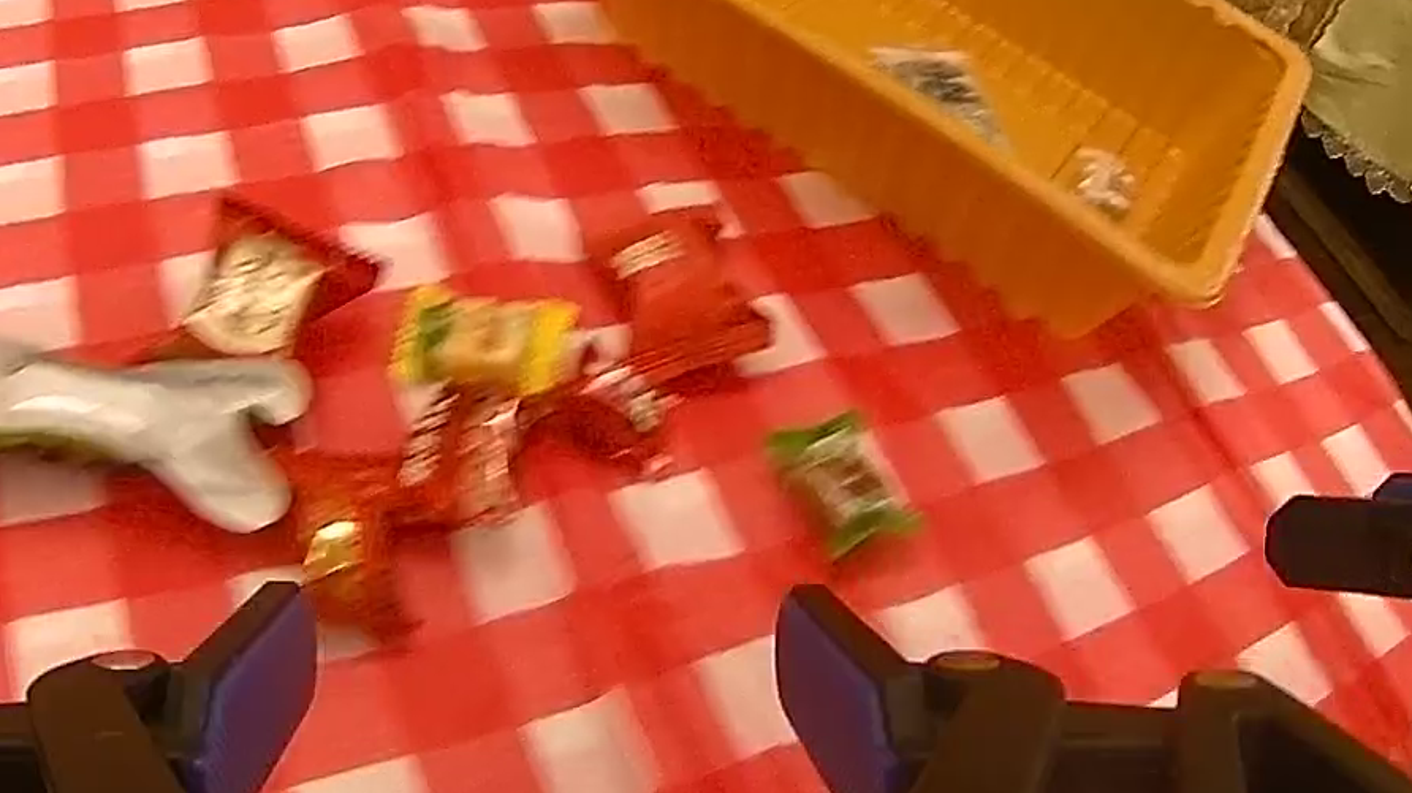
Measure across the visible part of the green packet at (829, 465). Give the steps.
Physical span ≈ 3.8 cm
Edge pixels: (806, 424), (873, 543)
Span in pixels = √((873 − 806)² + (543 − 424)²) = 137 px
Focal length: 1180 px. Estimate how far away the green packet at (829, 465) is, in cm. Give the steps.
Depth = focal length × physical span / span in pixels = 1180 × 3.8 / 137 = 32.7 cm
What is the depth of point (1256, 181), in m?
0.356
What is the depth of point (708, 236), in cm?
35.6
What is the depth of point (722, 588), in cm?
29.4
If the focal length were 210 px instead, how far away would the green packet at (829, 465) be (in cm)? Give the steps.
Depth = focal length × physical span / span in pixels = 210 × 3.8 / 137 = 5.8 cm
